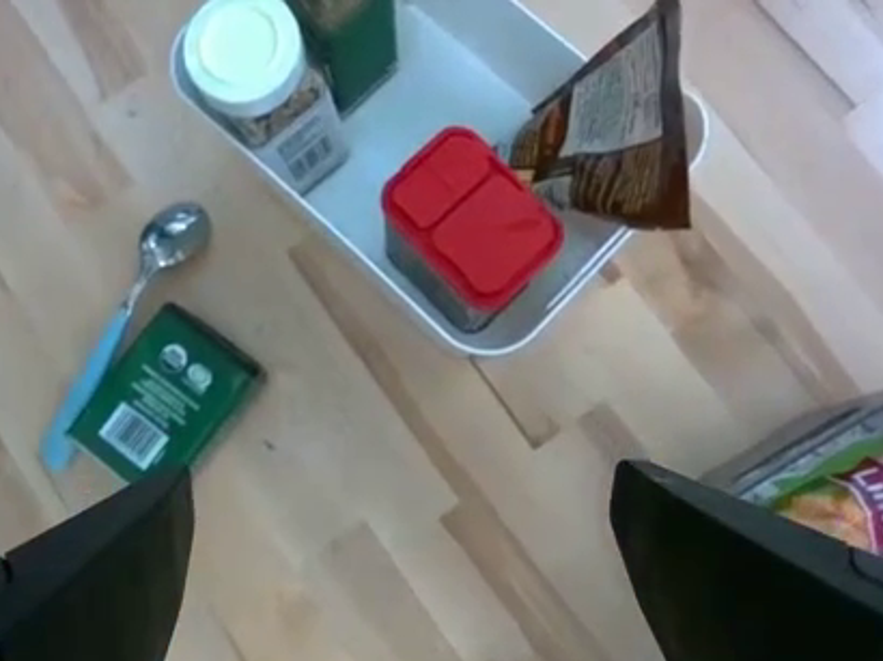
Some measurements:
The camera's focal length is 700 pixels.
The blue-handled spoon at pixel (177,233) should sit in the middle of the final image. Trimming is not allowed, only adding canvas: which side, right or left?
[a] right
[b] left
Answer: b
Which way in the image would the brown packet at pixel (599,149) need to slide to cover the blue-handled spoon at pixel (177,233), left or right?
[a] left
[b] right
Answer: a
